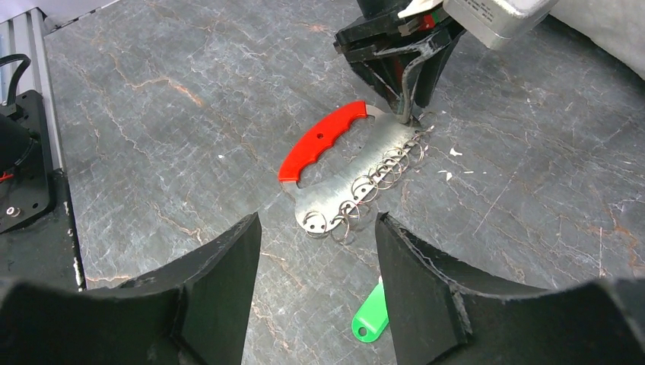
does the gripper need to shift left to line up with the green key
Return JSON.
Answer:
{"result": false}
